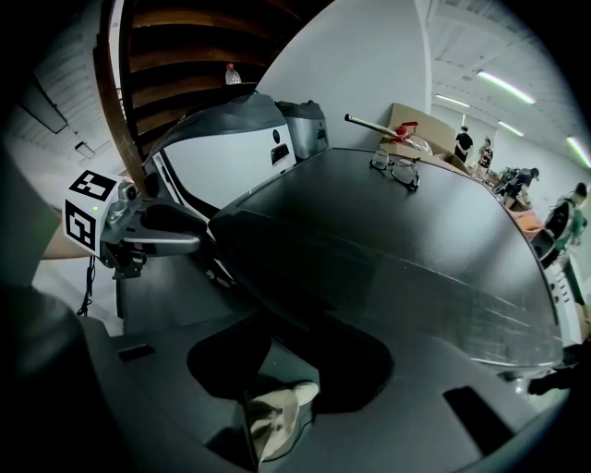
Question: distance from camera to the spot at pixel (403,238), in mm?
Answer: 138 mm from the camera.

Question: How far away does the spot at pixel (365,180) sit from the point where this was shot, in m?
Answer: About 0.21 m.

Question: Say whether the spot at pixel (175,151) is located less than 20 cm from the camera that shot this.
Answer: No

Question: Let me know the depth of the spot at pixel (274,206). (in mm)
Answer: 178 mm or so.

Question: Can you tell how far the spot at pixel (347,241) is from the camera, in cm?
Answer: Approximately 13 cm.

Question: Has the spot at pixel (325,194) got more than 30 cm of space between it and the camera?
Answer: No

